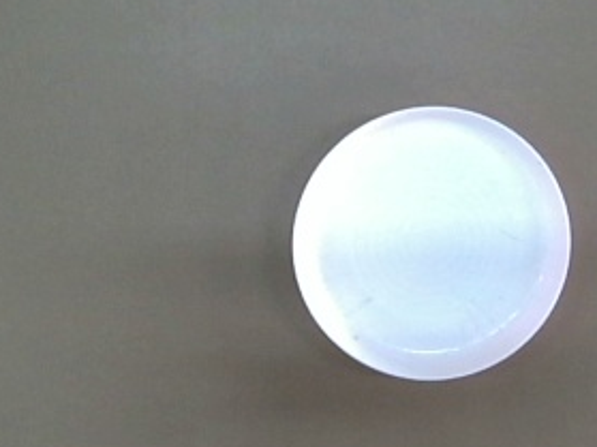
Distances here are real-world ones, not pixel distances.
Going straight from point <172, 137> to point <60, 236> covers 10.4 centimeters.
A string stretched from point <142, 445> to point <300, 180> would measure 22.3 centimeters.
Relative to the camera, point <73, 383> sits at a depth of 59.7 centimeters.
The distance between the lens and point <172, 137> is 56.7 centimeters.
